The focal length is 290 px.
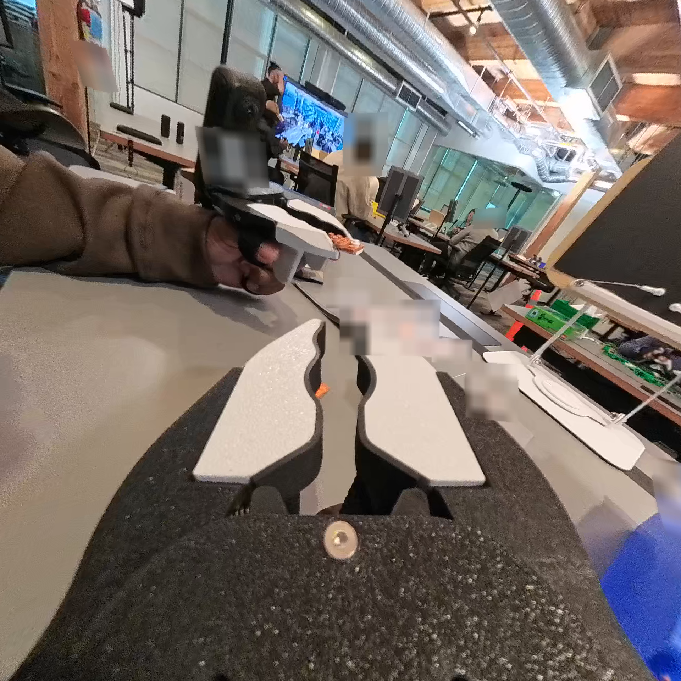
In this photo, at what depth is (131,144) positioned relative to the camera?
130.1 cm

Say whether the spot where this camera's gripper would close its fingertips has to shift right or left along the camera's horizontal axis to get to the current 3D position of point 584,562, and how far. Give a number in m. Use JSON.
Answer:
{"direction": "right", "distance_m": 0.044}

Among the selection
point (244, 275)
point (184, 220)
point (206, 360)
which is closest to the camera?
point (206, 360)

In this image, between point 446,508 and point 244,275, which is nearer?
point 446,508

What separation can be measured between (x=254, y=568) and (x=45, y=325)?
26.5 centimetres

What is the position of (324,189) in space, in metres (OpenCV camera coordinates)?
(-0.129, -1.182, 2.233)

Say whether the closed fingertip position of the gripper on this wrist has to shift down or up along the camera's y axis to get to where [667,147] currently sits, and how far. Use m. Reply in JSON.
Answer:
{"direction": "up", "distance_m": 0.283}

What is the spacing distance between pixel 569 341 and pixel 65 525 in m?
1.914

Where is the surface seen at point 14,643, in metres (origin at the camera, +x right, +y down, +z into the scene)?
(-0.113, 0.105, 0.099)

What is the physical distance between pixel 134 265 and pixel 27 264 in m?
0.079

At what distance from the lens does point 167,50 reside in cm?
438.5

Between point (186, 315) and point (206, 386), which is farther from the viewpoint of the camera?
point (186, 315)

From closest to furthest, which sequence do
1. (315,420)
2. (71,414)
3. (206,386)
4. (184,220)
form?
(315,420)
(71,414)
(206,386)
(184,220)

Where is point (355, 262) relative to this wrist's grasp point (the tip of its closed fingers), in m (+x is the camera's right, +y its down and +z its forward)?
(0.035, -0.177, 0.532)

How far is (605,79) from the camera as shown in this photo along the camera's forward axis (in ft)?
10.154

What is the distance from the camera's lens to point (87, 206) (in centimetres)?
25.1

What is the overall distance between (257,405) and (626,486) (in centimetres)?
45.2

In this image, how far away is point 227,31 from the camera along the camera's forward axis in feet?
7.998

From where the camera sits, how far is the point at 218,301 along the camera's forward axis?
0.320 metres

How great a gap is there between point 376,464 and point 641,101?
6465mm

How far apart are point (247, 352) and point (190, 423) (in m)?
0.201

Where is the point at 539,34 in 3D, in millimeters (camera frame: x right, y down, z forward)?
(1830, -2819, 2630)

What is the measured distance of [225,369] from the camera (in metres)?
0.241

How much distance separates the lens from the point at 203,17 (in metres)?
4.364

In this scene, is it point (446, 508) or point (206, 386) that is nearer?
point (446, 508)

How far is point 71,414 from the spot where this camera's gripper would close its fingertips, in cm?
16.6

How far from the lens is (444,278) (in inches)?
173.64
